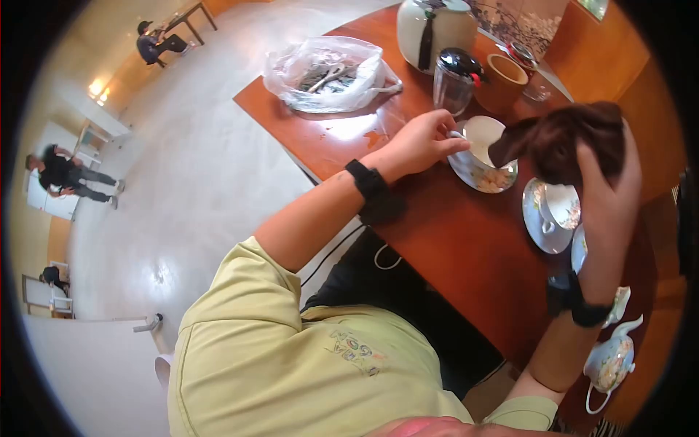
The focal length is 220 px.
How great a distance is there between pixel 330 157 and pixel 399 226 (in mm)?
173

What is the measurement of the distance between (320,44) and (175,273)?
1577mm

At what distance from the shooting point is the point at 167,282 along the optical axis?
3.701 ft

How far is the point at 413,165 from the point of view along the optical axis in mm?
291

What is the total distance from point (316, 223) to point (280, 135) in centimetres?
24.0

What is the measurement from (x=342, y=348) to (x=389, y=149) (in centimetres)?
25.8

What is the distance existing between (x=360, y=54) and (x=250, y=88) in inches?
11.67

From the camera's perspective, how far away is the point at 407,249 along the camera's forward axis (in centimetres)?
33.4

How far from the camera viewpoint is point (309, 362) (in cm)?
18.4

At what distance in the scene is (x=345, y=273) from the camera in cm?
51.2

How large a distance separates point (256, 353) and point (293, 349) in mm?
41

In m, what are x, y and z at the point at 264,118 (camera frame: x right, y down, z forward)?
(-0.197, -0.239, 0.441)

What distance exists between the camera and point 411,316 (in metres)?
0.433

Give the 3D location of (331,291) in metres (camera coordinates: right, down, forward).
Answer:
(-0.045, 0.152, 0.493)

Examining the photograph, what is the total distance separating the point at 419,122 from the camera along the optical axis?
0.280 metres

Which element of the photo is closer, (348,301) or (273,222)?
(273,222)

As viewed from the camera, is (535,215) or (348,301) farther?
(348,301)

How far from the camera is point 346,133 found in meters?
0.396

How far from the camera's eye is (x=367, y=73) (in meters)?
0.359

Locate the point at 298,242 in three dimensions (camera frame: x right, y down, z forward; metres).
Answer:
(-0.077, 0.026, 0.316)

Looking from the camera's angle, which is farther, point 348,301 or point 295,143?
point 348,301
